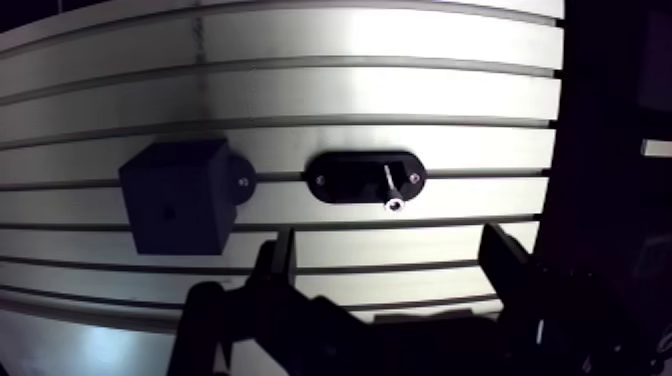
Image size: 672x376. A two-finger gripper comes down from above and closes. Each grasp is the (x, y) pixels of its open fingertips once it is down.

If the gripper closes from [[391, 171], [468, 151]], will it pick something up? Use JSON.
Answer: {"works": false, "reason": "finger_hits_object"}

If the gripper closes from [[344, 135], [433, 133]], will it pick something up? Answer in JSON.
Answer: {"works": false, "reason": "misses"}

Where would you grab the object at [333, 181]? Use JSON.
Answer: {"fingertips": [[350, 205], [421, 203]]}

